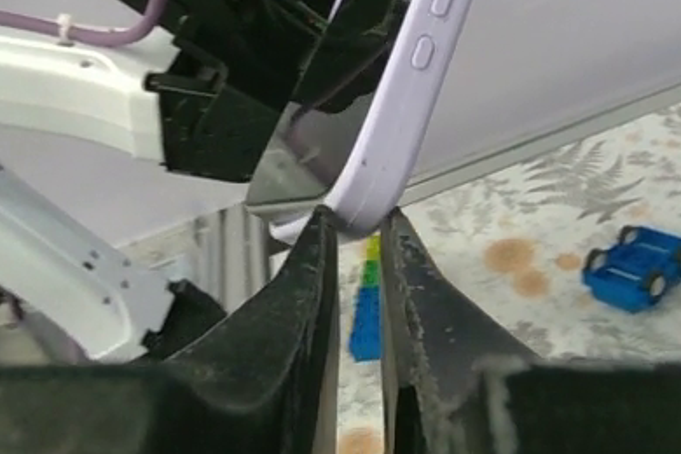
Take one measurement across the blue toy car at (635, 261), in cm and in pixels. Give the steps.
Physical size ≈ 5.5 cm
Edges: (619, 243), (665, 293)
Size in the image = √((665 − 619)² + (293 − 243)²) = 68 px
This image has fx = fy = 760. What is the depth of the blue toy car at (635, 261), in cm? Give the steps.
Distance = focal length × physical size ÷ size in the image = 760 × 5.5 ÷ 68 = 61.5 cm
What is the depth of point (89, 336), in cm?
51.9
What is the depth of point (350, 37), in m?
0.258
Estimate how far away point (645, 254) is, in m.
0.597
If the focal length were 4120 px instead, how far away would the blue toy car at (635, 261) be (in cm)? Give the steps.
Distance = focal length × physical size ÷ size in the image = 4120 × 5.5 ÷ 68 = 333.2 cm
